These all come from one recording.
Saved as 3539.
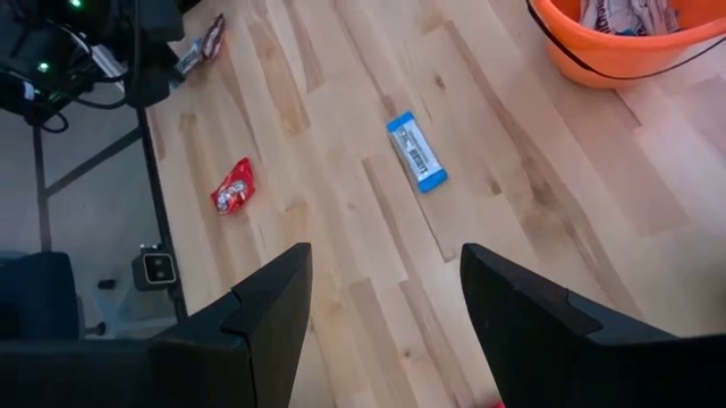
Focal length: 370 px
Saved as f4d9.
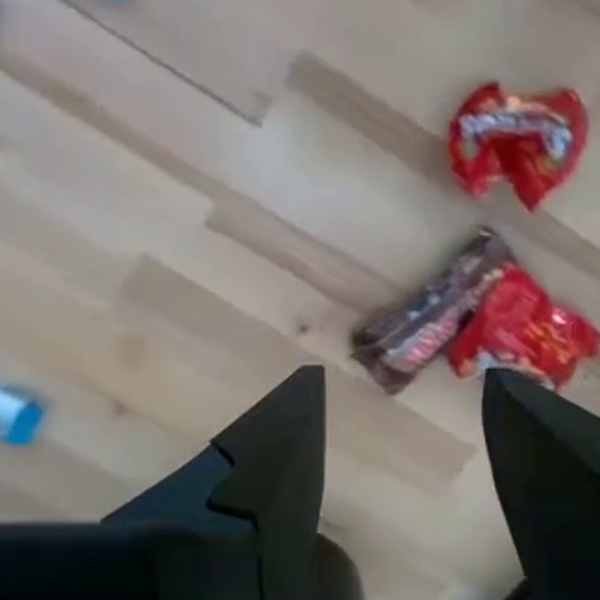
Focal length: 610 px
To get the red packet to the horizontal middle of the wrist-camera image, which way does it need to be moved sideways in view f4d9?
Left.
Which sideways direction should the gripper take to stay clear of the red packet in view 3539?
Right.
